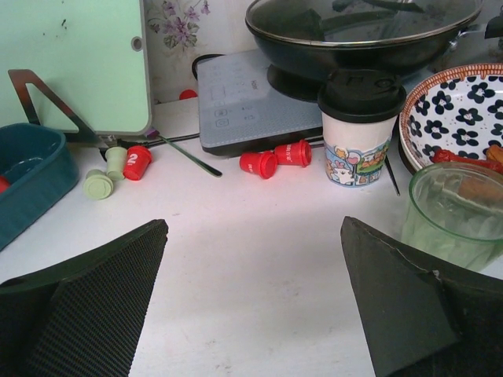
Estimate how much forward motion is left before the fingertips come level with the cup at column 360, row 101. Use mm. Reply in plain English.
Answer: About 170 mm, forward only.
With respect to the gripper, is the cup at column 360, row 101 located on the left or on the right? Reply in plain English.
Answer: I'm going with right.
